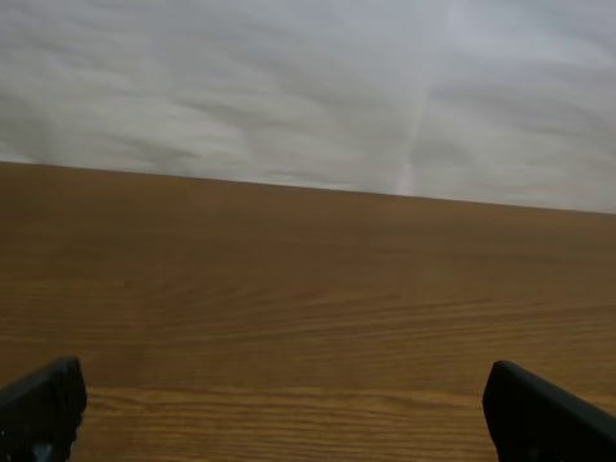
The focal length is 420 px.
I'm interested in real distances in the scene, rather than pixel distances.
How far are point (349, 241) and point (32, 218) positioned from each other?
37.8 centimetres

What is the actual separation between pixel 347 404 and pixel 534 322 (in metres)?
0.244

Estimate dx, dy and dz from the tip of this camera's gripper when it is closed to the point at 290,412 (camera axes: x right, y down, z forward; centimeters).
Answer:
(-0.6, 9.5, 20.2)

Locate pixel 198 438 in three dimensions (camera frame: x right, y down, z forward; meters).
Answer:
(-0.072, 0.136, 0.268)

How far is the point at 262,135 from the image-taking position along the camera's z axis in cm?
61.0

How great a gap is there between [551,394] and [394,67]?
0.573 meters

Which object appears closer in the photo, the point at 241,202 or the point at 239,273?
the point at 239,273

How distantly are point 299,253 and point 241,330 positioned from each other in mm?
146

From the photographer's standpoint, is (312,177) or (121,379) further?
(312,177)

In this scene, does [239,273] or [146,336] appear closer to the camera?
[146,336]

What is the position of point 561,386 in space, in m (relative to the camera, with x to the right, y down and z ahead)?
(0.214, 0.132, 0.365)

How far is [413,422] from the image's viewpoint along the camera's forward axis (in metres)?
0.306

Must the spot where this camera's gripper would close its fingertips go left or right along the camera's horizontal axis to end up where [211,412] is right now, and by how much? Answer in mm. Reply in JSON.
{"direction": "left", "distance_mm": 62}

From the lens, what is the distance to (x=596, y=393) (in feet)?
1.202

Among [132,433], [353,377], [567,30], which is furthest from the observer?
[567,30]

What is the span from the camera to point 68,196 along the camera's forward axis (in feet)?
1.694

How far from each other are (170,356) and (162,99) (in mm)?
382

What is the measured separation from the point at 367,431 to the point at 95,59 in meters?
0.539

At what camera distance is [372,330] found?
1.275 feet

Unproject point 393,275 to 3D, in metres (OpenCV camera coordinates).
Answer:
(0.095, 0.050, 0.478)

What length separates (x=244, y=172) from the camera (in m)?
0.636

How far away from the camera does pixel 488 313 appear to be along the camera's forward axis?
442mm

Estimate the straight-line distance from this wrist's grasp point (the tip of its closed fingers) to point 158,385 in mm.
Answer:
239

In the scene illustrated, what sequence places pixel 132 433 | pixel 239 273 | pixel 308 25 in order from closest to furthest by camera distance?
pixel 132 433 < pixel 239 273 < pixel 308 25

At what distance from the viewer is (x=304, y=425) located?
0.290 metres

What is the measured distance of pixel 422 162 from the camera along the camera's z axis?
66.6 cm

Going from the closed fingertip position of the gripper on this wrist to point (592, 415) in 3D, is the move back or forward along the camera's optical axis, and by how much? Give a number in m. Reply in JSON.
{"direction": "back", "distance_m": 0.024}
